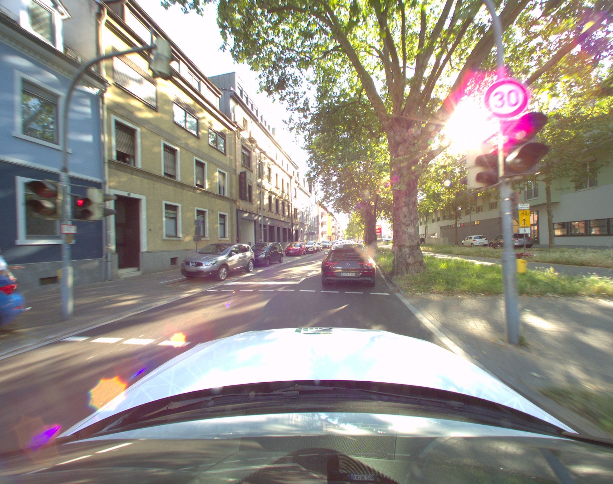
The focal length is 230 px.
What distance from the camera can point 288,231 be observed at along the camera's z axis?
3400cm

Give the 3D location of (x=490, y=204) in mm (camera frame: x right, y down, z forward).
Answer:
(27339, -5493, 34824)

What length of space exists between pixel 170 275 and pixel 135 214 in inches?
141

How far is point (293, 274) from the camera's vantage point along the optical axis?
10732 mm

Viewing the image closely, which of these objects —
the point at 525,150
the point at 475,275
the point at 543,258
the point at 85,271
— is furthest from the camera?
the point at 543,258

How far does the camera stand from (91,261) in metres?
9.05

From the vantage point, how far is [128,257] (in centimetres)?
1136

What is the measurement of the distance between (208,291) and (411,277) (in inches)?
276

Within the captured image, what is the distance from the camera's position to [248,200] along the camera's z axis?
22.4 meters

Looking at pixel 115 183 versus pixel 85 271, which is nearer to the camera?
pixel 85 271

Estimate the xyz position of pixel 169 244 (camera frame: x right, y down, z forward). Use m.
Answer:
(-7.91, 0.22, 12.86)

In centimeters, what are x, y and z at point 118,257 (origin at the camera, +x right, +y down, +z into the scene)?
(-848, 75, 1010)

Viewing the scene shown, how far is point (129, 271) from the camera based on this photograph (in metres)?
11.0

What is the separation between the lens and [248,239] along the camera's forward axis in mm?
23421

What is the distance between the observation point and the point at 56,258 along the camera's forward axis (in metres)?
8.05

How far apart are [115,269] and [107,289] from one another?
241cm

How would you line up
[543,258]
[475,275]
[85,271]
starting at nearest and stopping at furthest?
1. [475,275]
2. [85,271]
3. [543,258]

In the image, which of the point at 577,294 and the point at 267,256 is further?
the point at 267,256

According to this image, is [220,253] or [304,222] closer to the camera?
[220,253]

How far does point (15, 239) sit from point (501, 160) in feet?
40.9

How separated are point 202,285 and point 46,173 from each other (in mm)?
6346

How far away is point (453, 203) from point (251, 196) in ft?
88.1

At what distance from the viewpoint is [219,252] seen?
11530 millimetres
